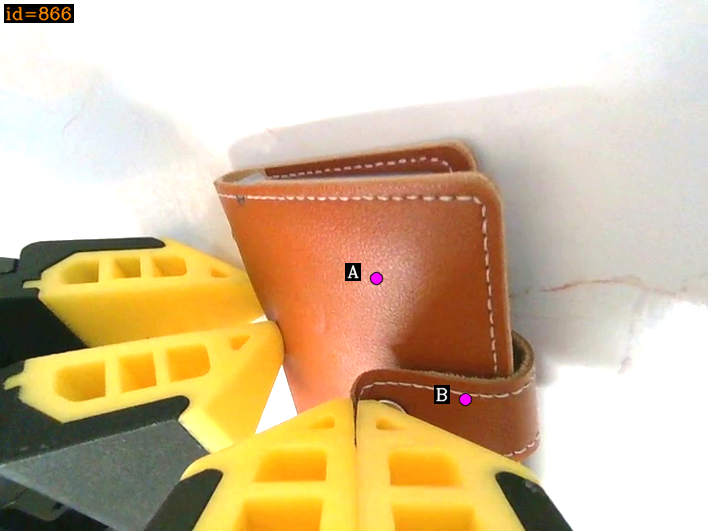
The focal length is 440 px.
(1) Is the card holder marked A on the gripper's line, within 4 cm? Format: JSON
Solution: {"estimate": true}
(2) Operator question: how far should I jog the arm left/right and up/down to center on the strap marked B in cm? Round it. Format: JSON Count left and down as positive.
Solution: {"left_cm": -2, "down_cm": -1}
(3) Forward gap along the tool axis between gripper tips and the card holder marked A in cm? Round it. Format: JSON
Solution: {"estimate_cm": 1}
